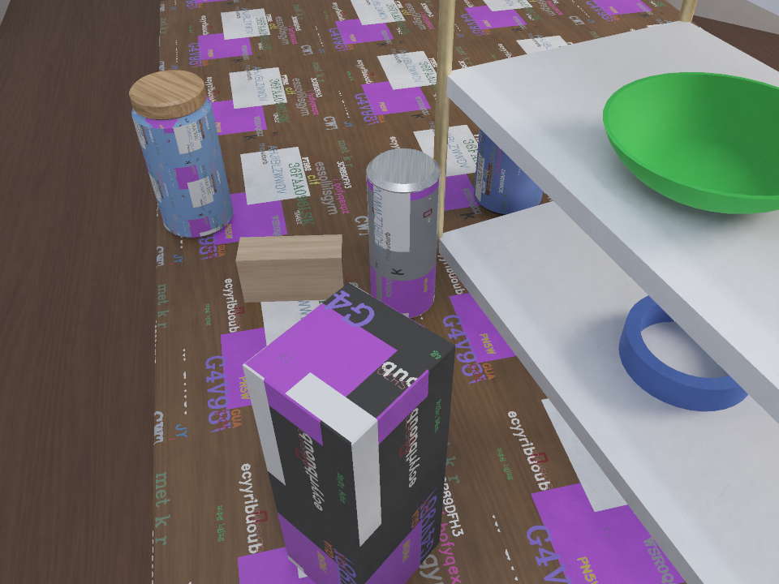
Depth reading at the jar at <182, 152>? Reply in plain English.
Looks like 23.2 inches.
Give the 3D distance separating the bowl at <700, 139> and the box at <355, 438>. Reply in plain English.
Estimated: 12.3 inches.
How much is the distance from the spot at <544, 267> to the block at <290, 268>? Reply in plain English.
Estimated: 8.4 inches.
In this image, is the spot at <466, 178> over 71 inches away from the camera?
nope
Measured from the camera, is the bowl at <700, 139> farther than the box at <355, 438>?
yep
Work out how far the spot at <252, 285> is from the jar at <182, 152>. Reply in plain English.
Close to 5.0 inches.
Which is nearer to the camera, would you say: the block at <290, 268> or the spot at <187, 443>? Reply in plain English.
Should be the spot at <187, 443>.
